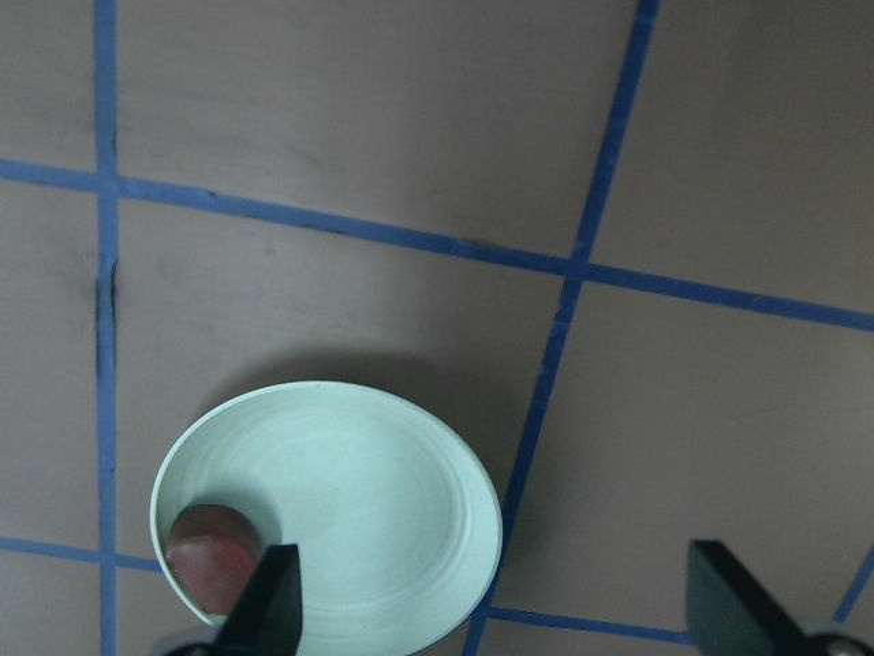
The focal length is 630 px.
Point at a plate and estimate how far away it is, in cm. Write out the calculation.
Location: (354, 506)
Opposite edges: (149, 518), (501, 518)
Size in pixels = 501 - 149 = 352 px
Actual size: about 19.8 cm
Depth = focal length * actual size / size in pixels = 630 * 19.8 / 352 = 35.4 cm
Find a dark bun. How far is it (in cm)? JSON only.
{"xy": [212, 545], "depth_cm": 34.6}
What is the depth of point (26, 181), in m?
0.312
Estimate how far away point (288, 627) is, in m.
0.135
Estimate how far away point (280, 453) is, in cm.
36.7
